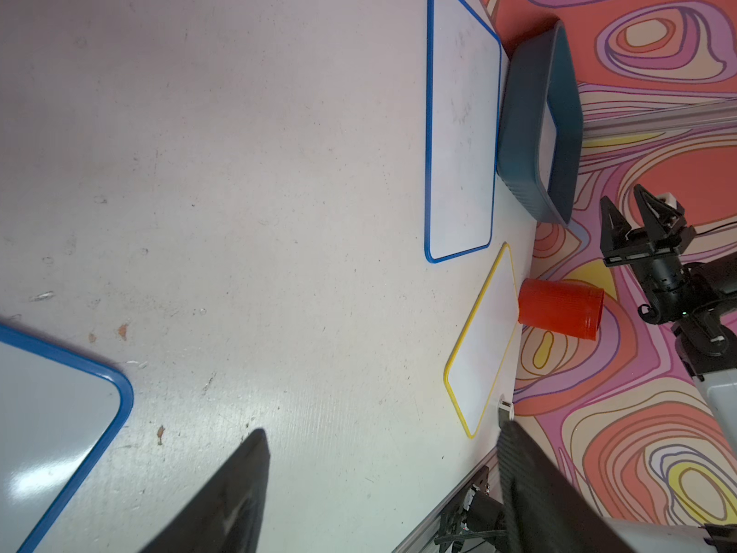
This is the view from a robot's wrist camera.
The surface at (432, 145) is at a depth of 36.4 cm.
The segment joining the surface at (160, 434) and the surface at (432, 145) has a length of 35.5 cm.
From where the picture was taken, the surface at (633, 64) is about 54.2 cm away.
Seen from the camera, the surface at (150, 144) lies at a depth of 16.4 cm.
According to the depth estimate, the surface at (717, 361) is 42.9 cm from the camera.
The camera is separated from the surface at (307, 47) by 22.6 cm.
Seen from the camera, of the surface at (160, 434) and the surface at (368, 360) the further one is the surface at (368, 360).
